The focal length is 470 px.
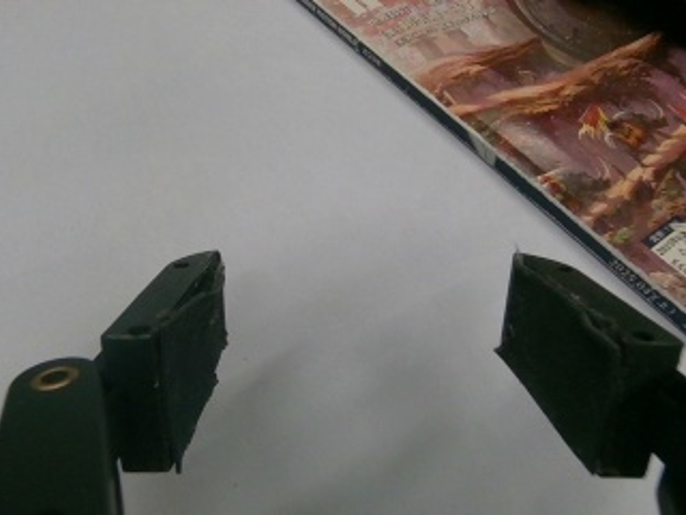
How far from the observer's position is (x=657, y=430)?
0.069 m

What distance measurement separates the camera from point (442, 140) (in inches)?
6.78

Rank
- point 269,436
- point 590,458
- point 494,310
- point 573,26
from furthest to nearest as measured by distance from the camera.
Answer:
point 573,26
point 494,310
point 269,436
point 590,458

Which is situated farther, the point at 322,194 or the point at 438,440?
the point at 322,194

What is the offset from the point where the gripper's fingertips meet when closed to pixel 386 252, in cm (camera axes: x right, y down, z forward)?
(0.9, -0.9, 2.8)

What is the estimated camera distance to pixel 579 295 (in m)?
0.080

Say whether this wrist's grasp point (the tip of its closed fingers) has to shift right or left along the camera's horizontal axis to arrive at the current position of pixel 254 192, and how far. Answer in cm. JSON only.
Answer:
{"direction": "left", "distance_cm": 3.3}

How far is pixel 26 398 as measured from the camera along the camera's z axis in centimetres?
5.9

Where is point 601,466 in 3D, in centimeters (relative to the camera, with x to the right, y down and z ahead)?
(3.9, 3.2, 7.2)

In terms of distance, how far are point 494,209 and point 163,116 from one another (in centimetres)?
12.1

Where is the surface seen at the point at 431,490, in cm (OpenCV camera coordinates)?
(2.0, 5.3, 10.7)

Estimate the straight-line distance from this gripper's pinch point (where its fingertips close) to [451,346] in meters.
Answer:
0.033

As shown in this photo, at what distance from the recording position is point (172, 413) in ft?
0.229

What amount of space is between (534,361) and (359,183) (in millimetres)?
87

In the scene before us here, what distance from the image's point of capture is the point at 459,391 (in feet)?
0.394

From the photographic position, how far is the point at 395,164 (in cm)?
16.3

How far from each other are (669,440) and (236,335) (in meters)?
0.093

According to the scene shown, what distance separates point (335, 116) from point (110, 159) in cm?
8.1

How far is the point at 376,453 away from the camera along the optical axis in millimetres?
110

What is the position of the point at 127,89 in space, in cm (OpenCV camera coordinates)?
(-8.3, -6.5, 17.4)

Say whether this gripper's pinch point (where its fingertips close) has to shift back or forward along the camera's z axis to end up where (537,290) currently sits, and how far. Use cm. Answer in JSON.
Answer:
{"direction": "back", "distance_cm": 2.6}

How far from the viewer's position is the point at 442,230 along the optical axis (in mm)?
149

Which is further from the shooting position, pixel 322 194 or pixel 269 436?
pixel 322 194

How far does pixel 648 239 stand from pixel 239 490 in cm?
13.7

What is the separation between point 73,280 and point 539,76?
184mm

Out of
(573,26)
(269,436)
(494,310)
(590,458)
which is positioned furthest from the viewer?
(573,26)

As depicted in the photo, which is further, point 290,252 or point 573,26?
point 573,26
